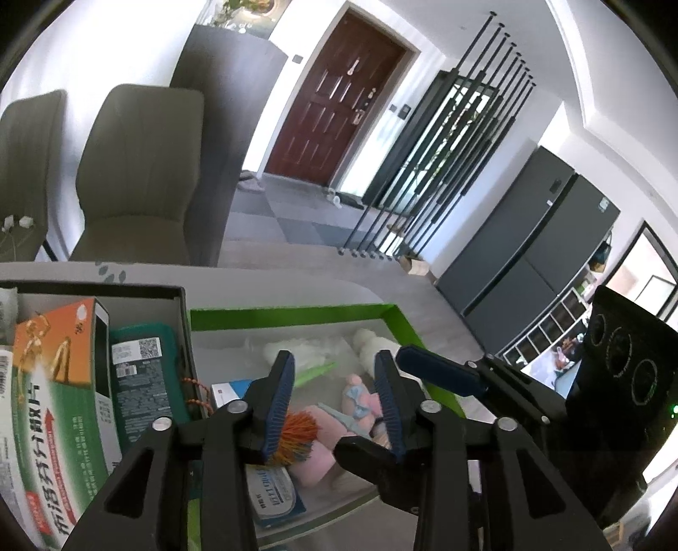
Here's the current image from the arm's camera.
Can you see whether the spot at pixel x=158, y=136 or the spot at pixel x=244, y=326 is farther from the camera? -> spot at pixel x=158, y=136
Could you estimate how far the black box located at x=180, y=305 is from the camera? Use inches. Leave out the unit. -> 6.2
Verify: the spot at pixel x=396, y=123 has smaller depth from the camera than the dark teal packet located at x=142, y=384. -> no
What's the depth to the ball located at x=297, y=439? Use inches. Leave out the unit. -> 7.1
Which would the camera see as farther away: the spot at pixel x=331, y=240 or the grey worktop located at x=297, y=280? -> spot at pixel x=331, y=240
